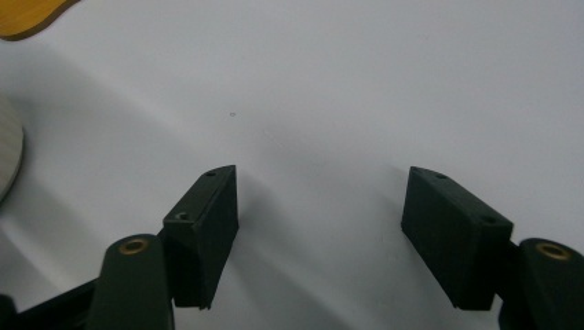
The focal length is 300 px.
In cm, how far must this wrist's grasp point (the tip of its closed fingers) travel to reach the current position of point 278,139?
2.4

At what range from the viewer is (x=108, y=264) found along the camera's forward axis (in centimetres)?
5.4

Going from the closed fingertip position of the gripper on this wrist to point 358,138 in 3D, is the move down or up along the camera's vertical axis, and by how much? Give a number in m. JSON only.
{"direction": "up", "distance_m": 0.017}

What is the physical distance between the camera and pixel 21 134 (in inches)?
4.53

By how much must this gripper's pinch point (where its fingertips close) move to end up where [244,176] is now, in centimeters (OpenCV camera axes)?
(-2.7, -0.2, 0.1)

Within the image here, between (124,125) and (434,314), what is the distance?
0.13 metres

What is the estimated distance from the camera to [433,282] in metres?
0.10

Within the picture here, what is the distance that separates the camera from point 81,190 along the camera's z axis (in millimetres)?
112

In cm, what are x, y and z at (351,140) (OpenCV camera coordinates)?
(2.4, -1.0, 12.1)

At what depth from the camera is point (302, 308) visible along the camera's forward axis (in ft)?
0.30

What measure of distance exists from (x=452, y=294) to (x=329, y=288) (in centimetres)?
3.8

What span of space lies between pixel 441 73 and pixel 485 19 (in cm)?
5.0

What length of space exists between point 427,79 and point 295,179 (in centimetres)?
7.9

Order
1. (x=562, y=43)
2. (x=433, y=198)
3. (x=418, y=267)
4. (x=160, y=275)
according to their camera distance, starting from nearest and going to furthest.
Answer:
(x=160, y=275), (x=433, y=198), (x=418, y=267), (x=562, y=43)

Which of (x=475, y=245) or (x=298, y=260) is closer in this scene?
(x=475, y=245)

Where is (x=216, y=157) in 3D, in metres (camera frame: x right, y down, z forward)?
(-0.029, -0.003, 0.118)

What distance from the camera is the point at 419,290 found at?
0.308 ft

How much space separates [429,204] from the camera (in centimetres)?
7.8

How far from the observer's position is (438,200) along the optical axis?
2.92 inches

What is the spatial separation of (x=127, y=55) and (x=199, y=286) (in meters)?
0.13

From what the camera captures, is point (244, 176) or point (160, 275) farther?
point (244, 176)

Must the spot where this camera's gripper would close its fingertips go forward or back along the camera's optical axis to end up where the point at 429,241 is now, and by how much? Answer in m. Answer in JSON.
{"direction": "back", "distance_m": 0.035}

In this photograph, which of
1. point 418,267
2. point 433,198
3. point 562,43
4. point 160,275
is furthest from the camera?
point 562,43

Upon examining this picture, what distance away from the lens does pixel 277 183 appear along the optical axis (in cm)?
11.2

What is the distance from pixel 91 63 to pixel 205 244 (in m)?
0.13

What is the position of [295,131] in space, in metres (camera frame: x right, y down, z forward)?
(0.001, -0.014, 0.123)

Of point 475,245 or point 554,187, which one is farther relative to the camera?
point 554,187
